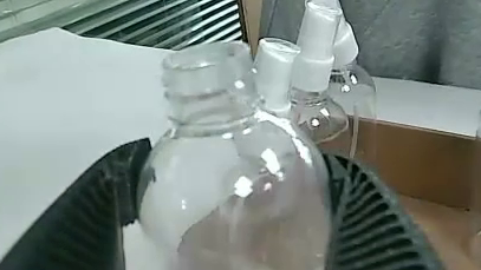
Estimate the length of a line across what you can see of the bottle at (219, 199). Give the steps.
Actual size ≈ 4.1 cm
Edges: (142, 199), (327, 199)
Apparent size = 327 - 142 = 185 px
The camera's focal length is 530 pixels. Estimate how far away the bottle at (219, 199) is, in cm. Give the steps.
Depth = focal length × actual size / apparent size = 530 × 4.1 / 185 = 11.7 cm
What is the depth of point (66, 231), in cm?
9.7
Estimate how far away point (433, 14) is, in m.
0.50
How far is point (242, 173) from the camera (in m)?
0.11
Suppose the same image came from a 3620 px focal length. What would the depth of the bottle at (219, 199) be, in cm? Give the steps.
Depth = focal length × actual size / apparent size = 3620 × 4.1 / 185 = 80.2 cm
